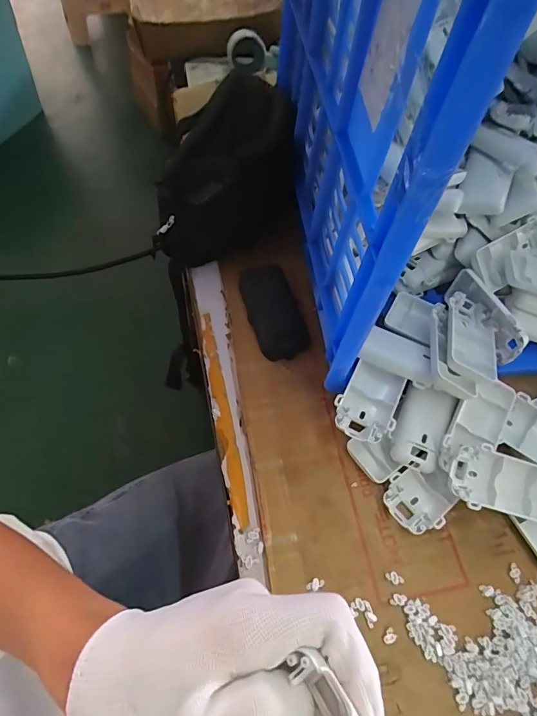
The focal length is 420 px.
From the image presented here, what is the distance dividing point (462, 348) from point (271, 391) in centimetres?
17.7

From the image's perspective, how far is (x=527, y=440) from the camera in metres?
0.374

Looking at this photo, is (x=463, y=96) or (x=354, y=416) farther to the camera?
(x=354, y=416)

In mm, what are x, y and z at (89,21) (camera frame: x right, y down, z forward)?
(-783, -1474, 1819)

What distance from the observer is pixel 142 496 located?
51.7cm

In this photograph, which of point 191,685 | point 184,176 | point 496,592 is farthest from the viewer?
point 184,176

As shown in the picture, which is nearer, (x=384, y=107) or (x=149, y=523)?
(x=384, y=107)

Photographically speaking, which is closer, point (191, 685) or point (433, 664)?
point (191, 685)

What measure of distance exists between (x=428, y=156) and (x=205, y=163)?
1.017 ft

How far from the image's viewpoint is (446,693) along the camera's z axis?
0.300 m

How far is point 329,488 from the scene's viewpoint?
37.0cm

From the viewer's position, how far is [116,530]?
474mm

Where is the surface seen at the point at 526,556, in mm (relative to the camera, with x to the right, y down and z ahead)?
(215, 166, 347)

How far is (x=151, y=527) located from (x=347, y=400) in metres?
0.285

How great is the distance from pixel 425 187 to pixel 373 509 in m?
0.269

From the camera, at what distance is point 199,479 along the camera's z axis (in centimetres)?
53.1

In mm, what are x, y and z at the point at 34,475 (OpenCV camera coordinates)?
(-581, 291, 1030)

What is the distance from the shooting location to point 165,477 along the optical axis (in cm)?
54.8

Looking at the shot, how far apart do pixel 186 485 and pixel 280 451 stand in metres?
0.200

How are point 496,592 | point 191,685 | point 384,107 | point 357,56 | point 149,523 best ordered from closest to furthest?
point 191,685 < point 384,107 < point 357,56 < point 496,592 < point 149,523

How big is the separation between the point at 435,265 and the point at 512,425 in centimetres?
17.1

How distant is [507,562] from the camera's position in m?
0.345

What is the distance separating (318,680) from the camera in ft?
0.569
